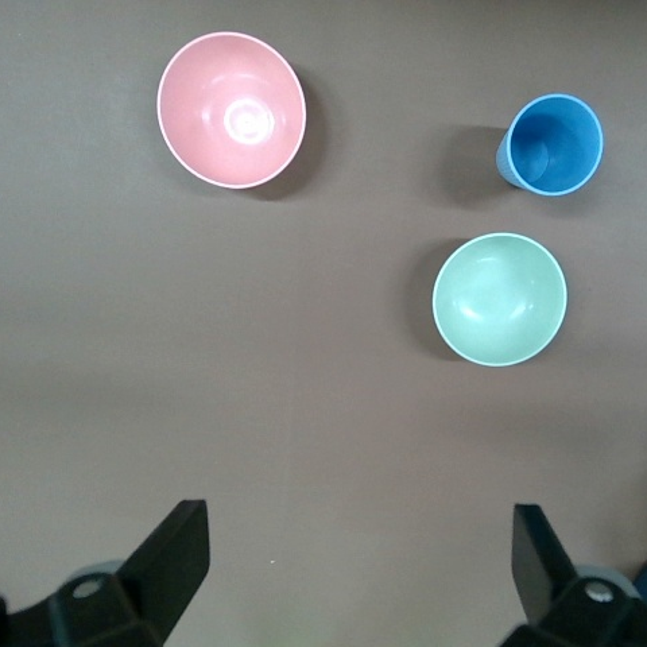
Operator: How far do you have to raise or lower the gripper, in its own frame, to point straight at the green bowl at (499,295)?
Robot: 45 millimeters up.
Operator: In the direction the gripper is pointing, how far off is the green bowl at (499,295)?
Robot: 411 millimeters.
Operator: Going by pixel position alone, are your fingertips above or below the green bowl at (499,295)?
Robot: Below.
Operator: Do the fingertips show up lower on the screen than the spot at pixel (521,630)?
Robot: Nope.
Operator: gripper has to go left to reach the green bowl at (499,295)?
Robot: Nope.
